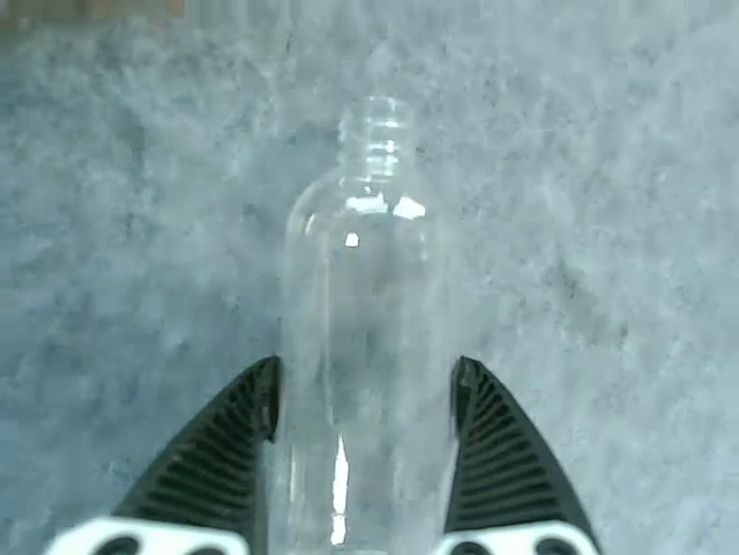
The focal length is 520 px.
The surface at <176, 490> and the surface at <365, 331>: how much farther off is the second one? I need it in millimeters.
49 millimeters
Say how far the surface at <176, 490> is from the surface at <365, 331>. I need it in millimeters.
60 millimeters
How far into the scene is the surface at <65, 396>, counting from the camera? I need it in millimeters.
130 millimeters
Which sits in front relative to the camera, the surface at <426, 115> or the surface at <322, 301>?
the surface at <322, 301>
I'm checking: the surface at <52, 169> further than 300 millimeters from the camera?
nope
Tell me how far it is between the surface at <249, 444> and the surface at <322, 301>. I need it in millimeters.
44 millimeters
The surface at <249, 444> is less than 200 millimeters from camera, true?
yep
